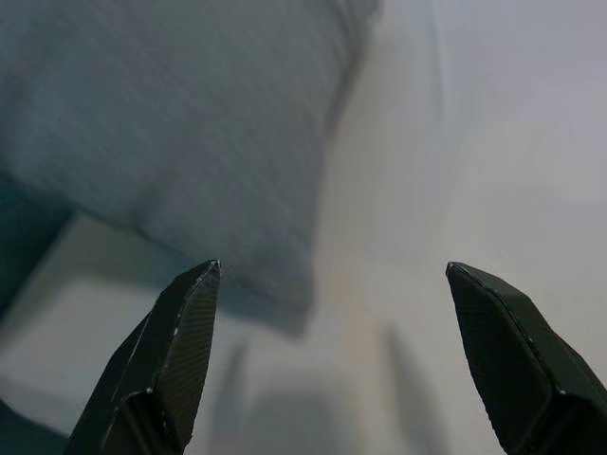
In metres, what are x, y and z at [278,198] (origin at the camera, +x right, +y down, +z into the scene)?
(-0.012, -0.011, 0.173)

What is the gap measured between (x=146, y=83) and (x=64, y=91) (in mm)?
28

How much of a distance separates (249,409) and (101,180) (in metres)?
0.124

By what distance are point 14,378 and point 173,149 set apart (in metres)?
0.225

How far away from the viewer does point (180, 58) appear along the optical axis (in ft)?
0.479

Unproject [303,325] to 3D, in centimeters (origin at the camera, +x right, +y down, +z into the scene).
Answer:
(-0.1, 5.2, 19.4)

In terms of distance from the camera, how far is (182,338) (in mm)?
79

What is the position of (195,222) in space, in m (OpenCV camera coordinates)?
(-0.045, -0.001, 0.158)

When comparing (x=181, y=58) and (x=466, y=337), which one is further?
(x=181, y=58)

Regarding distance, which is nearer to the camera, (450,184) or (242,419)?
(242,419)

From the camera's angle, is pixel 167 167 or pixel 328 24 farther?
pixel 328 24

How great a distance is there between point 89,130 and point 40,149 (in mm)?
20

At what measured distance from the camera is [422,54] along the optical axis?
338 millimetres

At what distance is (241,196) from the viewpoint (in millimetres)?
162

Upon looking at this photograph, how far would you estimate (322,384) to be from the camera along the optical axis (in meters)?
0.174

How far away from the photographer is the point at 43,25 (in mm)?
130

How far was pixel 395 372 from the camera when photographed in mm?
165

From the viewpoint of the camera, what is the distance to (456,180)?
22.2 cm

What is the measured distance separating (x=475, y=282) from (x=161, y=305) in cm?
7.5

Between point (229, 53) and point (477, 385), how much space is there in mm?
147

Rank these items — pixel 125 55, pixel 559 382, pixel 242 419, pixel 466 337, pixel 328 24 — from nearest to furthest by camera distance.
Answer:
pixel 559 382, pixel 466 337, pixel 125 55, pixel 242 419, pixel 328 24

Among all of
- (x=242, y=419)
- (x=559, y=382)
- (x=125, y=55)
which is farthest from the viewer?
(x=242, y=419)

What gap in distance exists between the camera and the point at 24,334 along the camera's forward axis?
27.5cm
